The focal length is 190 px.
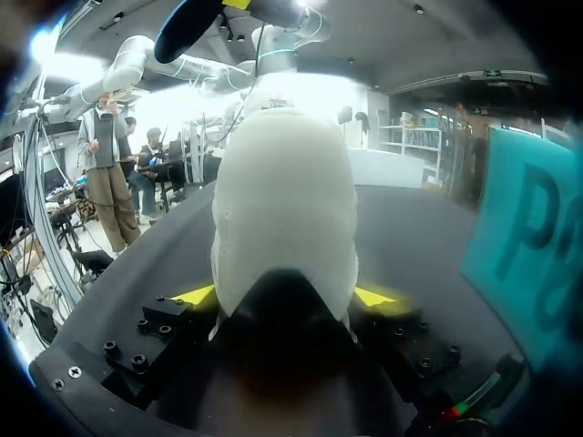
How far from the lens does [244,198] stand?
0.066m

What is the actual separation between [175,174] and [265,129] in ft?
8.520

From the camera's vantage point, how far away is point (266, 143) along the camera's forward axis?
6.2 centimetres

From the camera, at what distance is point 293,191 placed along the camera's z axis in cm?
6.5

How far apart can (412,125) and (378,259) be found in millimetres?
4269

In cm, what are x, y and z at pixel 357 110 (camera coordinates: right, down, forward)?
(188.9, -287.8, 416.8)

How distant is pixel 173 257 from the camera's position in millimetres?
183

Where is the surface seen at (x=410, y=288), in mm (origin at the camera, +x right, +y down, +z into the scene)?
(110, 59, 136)

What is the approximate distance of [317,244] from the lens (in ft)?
0.225

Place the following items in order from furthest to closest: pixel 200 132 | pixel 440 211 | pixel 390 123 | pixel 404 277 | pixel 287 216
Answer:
pixel 390 123
pixel 200 132
pixel 440 211
pixel 404 277
pixel 287 216

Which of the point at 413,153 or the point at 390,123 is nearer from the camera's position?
the point at 413,153

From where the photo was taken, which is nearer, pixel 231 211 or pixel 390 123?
pixel 231 211

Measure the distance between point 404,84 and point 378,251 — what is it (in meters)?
5.300

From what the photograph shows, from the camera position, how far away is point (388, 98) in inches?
158.60

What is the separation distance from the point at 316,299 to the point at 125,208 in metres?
2.041

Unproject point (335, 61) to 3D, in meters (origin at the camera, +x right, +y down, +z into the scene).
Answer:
(1.277, -4.029, 3.488)

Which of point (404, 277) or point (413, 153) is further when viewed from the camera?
point (413, 153)

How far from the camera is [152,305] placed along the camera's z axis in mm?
61

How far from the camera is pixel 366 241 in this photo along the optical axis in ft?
0.704

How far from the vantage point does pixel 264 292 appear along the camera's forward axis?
67 mm

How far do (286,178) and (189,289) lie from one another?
133 millimetres

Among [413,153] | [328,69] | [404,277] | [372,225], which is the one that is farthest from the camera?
[328,69]
